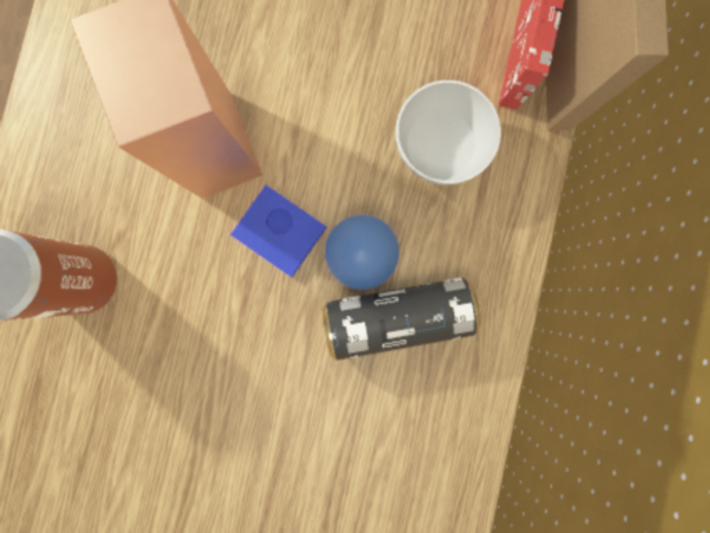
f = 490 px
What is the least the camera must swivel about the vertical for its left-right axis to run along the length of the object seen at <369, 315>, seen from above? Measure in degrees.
approximately 10 degrees
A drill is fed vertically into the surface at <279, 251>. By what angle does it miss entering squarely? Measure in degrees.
approximately 0 degrees
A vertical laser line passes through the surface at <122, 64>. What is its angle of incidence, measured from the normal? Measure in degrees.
approximately 0 degrees
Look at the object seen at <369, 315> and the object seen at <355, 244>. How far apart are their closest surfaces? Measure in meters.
approximately 0.005m
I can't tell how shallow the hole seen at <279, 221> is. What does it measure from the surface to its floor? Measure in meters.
approximately 0.007m
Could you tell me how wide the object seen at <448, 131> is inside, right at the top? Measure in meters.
approximately 0.088m
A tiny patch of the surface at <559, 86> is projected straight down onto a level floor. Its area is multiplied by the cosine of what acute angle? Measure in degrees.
approximately 90 degrees
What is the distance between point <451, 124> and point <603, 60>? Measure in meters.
approximately 0.140m
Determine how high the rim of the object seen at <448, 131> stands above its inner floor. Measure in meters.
approximately 0.036m
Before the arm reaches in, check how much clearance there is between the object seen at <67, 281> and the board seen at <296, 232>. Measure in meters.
approximately 0.114m
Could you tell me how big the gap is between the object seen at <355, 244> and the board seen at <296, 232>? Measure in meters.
approximately 0.015m
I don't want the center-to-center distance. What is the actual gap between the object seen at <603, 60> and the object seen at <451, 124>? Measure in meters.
approximately 0.060m
